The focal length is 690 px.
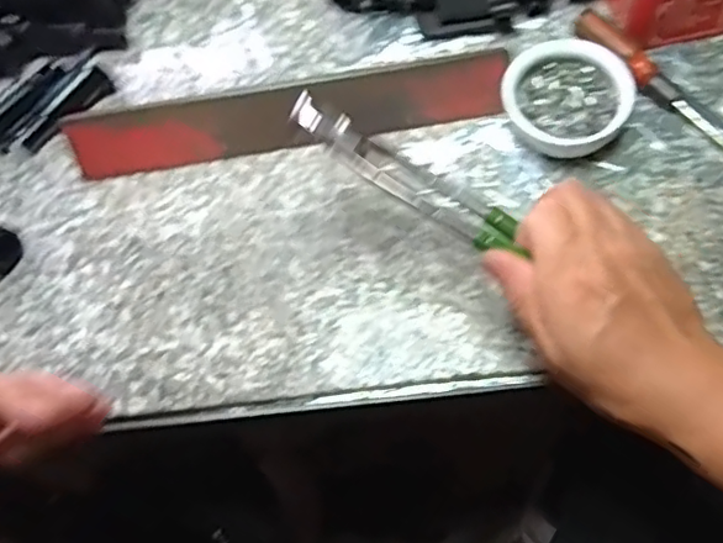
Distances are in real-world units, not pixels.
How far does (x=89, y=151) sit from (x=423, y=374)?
0.244 meters

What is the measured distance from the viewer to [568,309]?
0.289 meters

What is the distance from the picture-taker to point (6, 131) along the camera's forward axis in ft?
1.548

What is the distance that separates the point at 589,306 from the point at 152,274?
0.249 metres

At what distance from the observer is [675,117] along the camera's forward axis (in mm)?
402

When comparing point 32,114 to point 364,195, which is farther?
point 32,114

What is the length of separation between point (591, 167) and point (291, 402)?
219 millimetres

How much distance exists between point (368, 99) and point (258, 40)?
103 millimetres

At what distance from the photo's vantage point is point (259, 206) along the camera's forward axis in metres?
0.425

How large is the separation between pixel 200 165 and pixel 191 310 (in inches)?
3.63

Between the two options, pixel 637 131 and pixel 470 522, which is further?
pixel 470 522

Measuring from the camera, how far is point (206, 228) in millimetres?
424

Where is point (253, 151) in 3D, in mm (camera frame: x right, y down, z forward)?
(-60, -71, 447)

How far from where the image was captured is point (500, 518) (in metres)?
0.990

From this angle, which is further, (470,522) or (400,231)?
(470,522)

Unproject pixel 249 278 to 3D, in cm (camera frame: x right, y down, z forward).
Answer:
(-5.8, 0.5, 40.6)

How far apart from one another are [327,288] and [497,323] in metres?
0.097

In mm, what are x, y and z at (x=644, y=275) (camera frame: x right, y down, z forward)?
(127, 2, 290)

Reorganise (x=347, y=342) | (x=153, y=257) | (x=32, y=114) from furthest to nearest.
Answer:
(x=32, y=114)
(x=153, y=257)
(x=347, y=342)

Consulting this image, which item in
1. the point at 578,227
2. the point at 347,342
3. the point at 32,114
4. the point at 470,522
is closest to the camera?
the point at 578,227

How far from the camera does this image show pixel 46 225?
445mm

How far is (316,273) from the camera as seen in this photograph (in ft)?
1.313

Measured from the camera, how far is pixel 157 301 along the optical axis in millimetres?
410
